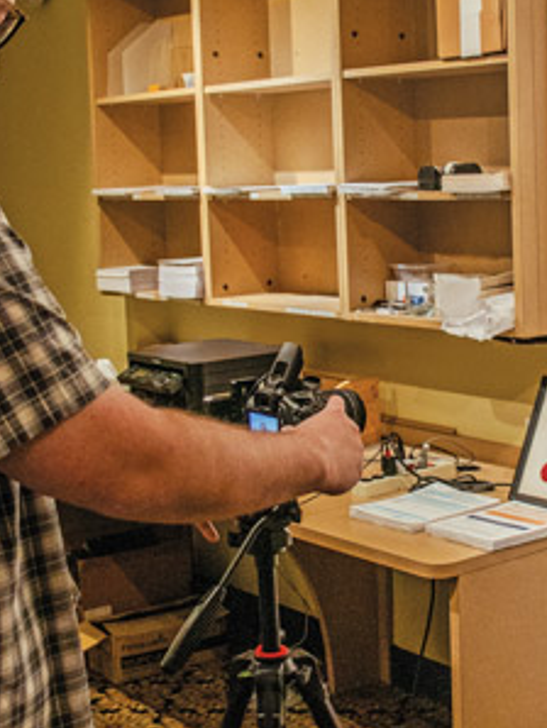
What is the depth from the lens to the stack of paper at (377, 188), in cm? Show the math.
Edge pixels: (338, 190), (417, 189)
Actual span parallel to the image plane ≈ 21.3 cm
Span in the image = √((417 - 338)² + (190 - 189)²) = 79 px
Focal length ≈ 1230 px
Distance from the camera = focal length · actual span / span in the image = 1230 · 21.3 / 79 = 331.6 cm
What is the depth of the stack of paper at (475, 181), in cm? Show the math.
Edge pixels: (441, 184), (510, 182)
Actual span parallel to the image plane ≈ 17.3 cm
Span in the image = √((510 - 441)² + (184 - 182)²) = 69 px
Distance from the camera = focal length · actual span / span in the image = 1230 · 17.3 / 69 = 308.4 cm
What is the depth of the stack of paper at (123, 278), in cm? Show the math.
Edge pixels: (95, 279), (157, 279)
Actual span parallel to the image plane ≈ 22.0 cm
Span in the image = 157 - 95 = 62 px
Distance from the camera = focal length · actual span / span in the image = 1230 · 22.0 / 62 = 436.5 cm
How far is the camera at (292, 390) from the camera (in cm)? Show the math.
Edge pixels: (235, 403), (364, 403)
Actual span parallel to the image plane ≈ 24.3 cm
Span in the image = 364 - 235 = 129 px
Distance from the camera = focal length · actual span / span in the image = 1230 · 24.3 / 129 = 231.7 cm
